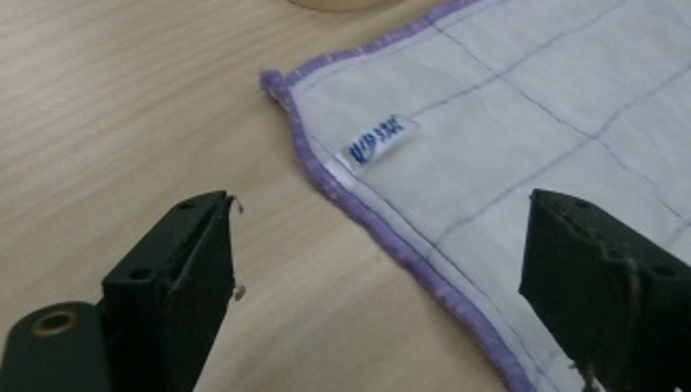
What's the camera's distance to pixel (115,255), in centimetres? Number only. 13.8
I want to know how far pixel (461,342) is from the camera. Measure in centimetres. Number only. 13.1
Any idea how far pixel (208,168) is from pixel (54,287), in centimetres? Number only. 5.7
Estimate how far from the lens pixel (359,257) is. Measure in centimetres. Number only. 14.3
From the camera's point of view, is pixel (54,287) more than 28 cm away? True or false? false
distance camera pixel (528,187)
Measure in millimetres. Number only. 161
